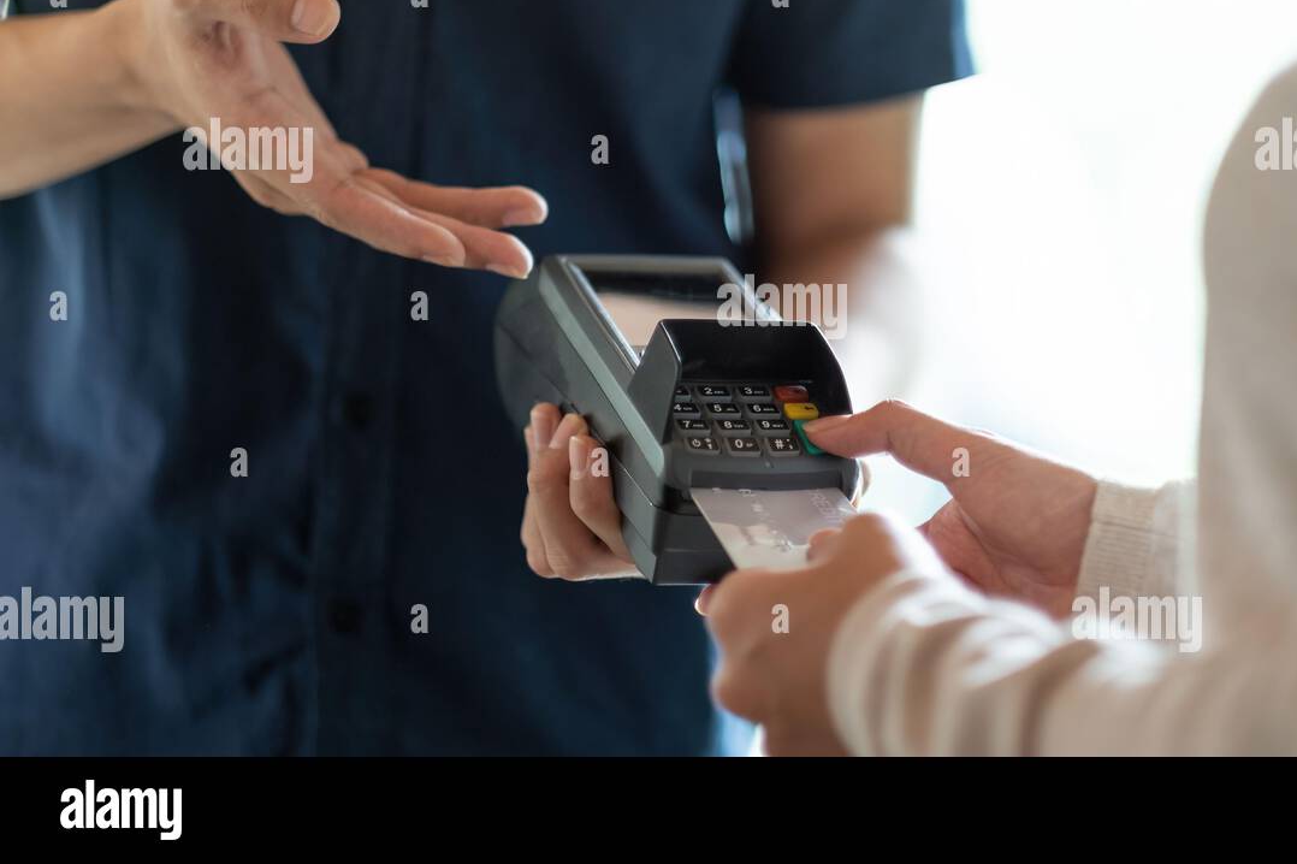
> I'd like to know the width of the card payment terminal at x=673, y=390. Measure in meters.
0.09 meters
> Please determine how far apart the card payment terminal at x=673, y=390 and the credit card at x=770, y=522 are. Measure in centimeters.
6 centimeters
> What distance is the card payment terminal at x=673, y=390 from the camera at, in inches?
29 inches
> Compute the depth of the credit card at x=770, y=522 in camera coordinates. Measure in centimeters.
73 centimeters
